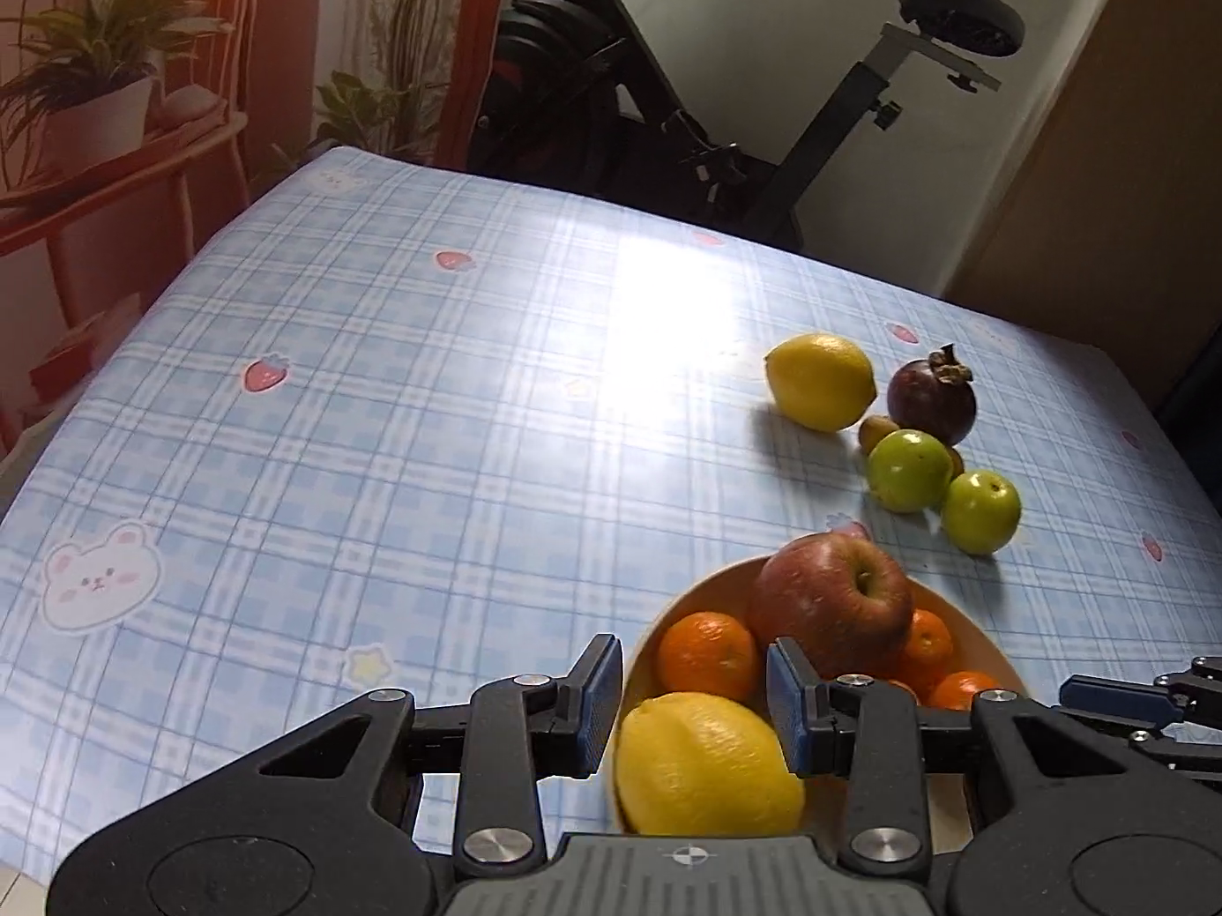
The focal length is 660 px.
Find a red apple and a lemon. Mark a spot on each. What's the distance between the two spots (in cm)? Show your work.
Red apple: at (830, 592), depth ≈ 22.5 cm
Lemon: at (820, 376), depth ≈ 35.0 cm
Difference in the image plane ≈ 10.1 cm
Depth difference = 35.0 − 22.5 = 12.5 cm
Total distance = √(difference in the image plane² + depth difference²) = √(10.1² + 12.5²) = 16.1 cm
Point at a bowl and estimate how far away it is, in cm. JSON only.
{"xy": [722, 592], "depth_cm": 25.9}
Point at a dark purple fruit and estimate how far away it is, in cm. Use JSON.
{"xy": [927, 392], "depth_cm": 37.5}
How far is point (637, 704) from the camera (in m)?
0.217
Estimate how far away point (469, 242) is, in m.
0.419
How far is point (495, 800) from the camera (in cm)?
6.7
